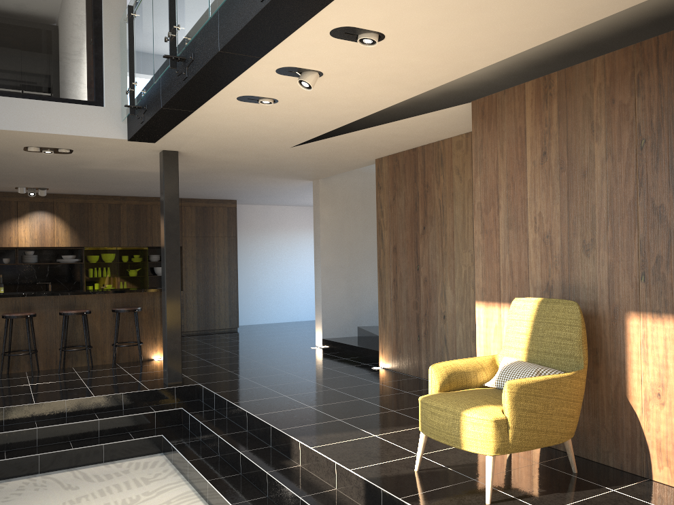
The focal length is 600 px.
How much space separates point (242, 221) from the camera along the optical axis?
13.5 metres

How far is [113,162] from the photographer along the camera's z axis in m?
7.70

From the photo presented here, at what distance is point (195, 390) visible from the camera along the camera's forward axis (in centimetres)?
688

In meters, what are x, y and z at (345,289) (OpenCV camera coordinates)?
(0.13, 0.59, 9.75)

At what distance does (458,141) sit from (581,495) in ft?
12.9

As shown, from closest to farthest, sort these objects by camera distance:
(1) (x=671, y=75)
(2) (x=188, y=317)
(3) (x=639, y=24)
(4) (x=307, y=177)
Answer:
1. (1) (x=671, y=75)
2. (3) (x=639, y=24)
3. (4) (x=307, y=177)
4. (2) (x=188, y=317)

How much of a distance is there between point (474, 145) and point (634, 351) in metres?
2.09

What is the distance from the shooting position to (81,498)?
4.97 metres

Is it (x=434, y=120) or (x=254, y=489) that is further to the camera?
(x=434, y=120)

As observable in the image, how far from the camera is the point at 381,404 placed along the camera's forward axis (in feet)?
18.8

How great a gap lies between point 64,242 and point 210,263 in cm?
272

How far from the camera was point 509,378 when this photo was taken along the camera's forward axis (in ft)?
12.9

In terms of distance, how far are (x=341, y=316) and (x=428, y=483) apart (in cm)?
605

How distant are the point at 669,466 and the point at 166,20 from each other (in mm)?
4583

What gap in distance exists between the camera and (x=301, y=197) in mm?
12233

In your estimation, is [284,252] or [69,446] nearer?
[69,446]

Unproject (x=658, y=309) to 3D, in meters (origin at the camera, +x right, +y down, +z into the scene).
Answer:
(1.94, 0.34, 3.64)

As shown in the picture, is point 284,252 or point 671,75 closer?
point 671,75

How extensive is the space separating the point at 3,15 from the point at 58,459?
26280 mm

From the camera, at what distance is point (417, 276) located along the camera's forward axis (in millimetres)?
7044

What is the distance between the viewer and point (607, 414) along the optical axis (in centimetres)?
394

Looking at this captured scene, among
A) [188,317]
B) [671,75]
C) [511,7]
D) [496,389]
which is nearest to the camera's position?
[511,7]

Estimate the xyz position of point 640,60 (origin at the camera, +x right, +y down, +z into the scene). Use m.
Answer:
(1.87, -1.18, 3.73)
